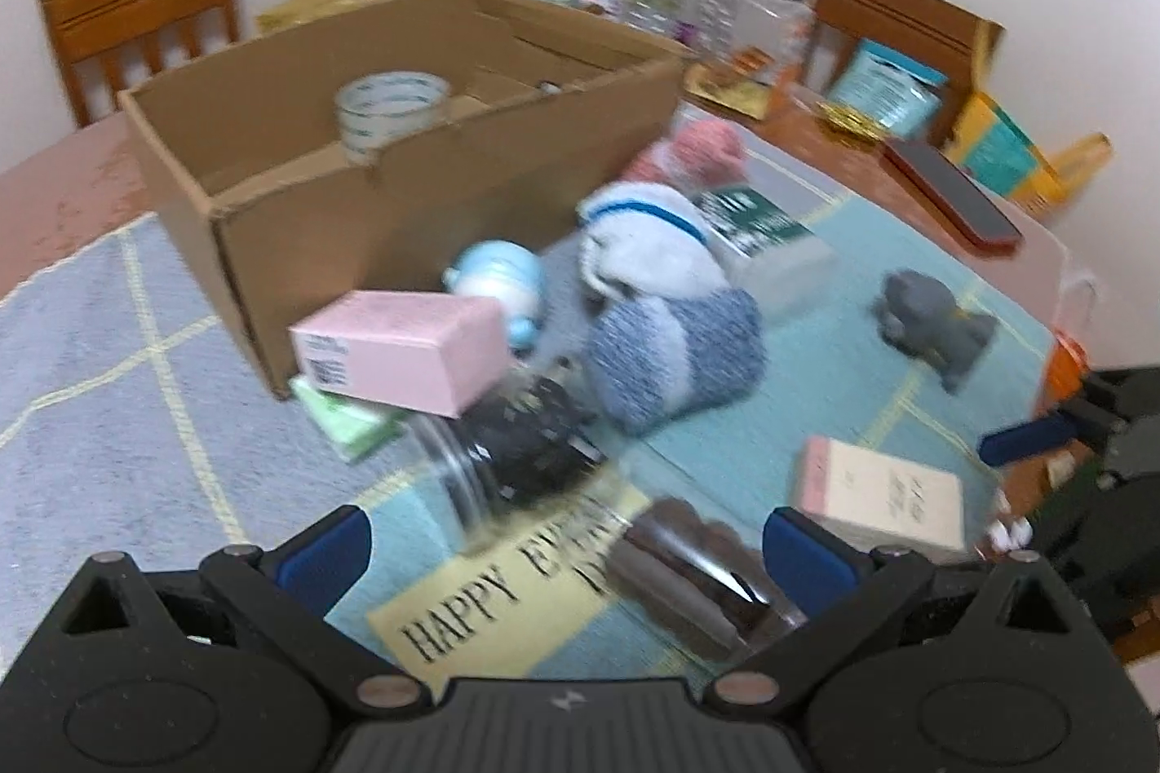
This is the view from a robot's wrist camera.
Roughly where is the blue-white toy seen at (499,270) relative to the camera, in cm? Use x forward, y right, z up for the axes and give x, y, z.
(27.4, -3.1, 4.5)
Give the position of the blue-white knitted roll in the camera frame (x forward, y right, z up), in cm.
(23.9, 3.6, 0.4)
